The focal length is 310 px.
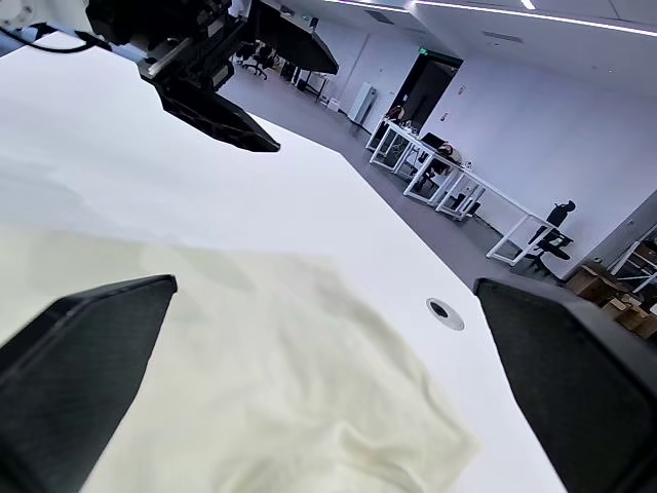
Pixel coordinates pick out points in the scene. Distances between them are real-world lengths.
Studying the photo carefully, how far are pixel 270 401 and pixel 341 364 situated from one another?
7.6cm

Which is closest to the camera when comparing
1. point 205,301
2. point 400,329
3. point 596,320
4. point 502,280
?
point 596,320

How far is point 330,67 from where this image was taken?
0.24 metres

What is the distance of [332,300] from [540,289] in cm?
25.7

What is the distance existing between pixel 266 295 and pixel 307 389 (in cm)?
9.5

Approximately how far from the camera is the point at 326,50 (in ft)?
0.77

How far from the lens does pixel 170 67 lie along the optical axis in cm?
20.2

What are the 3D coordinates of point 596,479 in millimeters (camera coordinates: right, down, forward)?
(46, 37, 52)

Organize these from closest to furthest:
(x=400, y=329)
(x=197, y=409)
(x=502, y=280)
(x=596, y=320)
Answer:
1. (x=596, y=320)
2. (x=502, y=280)
3. (x=197, y=409)
4. (x=400, y=329)

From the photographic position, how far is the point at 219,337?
8.66 inches

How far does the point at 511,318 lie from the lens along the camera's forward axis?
8.2cm

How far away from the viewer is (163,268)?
0.24 metres

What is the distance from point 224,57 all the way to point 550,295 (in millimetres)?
253

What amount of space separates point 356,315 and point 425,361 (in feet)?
0.27

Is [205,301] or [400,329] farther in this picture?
[400,329]

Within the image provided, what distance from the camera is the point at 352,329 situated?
0.30 m

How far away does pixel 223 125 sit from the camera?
223 mm

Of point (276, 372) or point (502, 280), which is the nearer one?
point (502, 280)

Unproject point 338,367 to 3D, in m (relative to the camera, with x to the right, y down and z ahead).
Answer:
(0.008, 0.084, 0.253)

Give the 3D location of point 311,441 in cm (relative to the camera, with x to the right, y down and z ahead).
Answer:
(-1.0, 10.8, 19.0)

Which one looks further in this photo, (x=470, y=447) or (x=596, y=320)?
(x=470, y=447)

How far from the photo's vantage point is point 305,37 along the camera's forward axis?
23.0cm

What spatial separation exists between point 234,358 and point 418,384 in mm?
169
